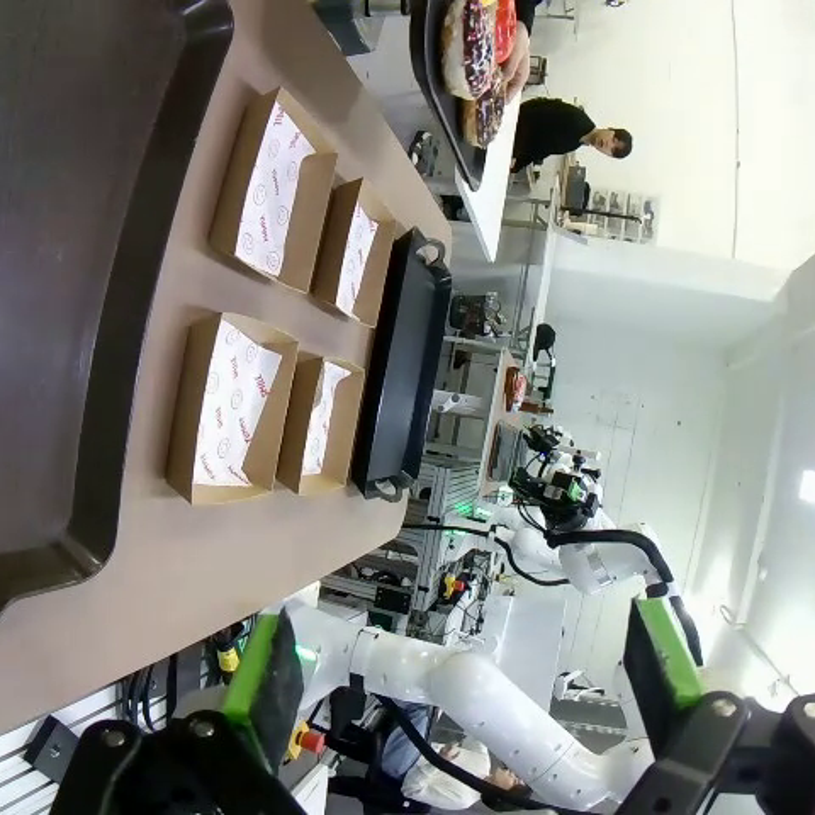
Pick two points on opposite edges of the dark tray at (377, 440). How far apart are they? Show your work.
Real span ≈ 40.6 cm
Opposite edges: (380, 497), (425, 239)
Span in the image = √((425 - 380)² + (497 - 239)²) = 262 px
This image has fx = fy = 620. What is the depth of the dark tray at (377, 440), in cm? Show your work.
Distance = focal length · real span / span in the image = 620 · 40.6 / 262 = 96.1 cm
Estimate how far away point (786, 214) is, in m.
4.017
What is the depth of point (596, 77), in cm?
458.2
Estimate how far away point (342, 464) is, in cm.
77.7
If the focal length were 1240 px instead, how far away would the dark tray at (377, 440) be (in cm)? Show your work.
Distance = focal length · real span / span in the image = 1240 · 40.6 / 262 = 192.2 cm
